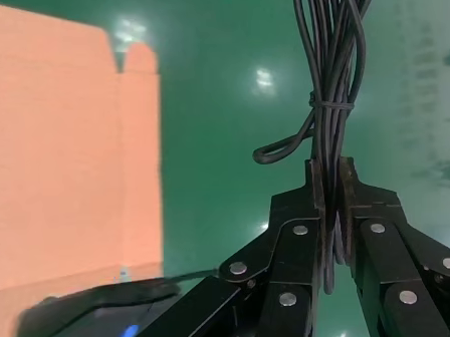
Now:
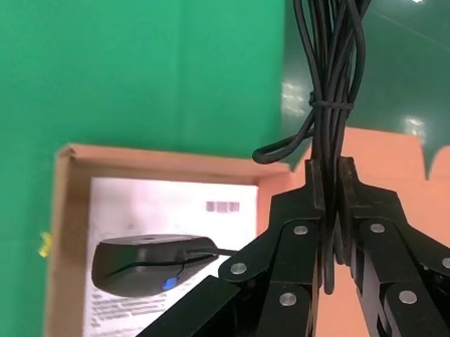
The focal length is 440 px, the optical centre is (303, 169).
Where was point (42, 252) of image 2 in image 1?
out of view
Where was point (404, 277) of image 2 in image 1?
on the gripper
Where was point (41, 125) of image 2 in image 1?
out of view
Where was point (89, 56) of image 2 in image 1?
out of view
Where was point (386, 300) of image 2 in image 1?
on the gripper
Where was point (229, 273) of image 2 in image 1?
on the gripper
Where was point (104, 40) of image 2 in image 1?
out of view
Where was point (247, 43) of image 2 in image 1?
out of view
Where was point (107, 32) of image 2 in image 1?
out of view
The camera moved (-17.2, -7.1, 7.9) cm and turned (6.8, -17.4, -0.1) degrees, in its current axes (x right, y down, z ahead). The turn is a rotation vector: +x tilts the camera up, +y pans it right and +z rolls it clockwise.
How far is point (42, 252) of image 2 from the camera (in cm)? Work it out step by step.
Match in image 1: out of view, so can't triangulate
Depth ≈ 30.4 cm
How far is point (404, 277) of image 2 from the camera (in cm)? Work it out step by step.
Match in image 1: it moves with the camera, so can't triangulate
Depth ≈ 9.5 cm
